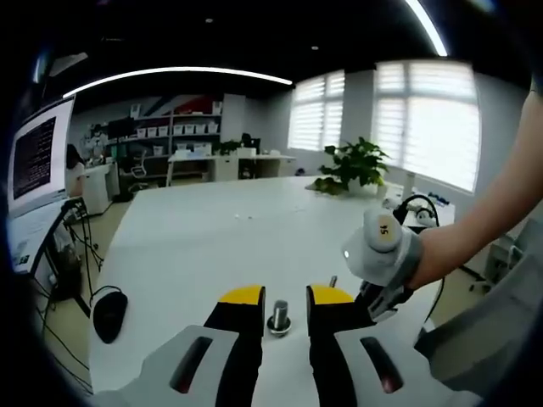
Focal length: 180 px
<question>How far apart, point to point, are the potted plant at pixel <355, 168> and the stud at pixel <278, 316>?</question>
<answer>Just about 907 mm.</answer>
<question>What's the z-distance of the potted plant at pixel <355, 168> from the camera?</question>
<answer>The camera is 934 mm from the potted plant at pixel <355, 168>.</answer>
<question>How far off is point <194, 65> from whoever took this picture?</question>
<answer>That's 2796 mm.</answer>
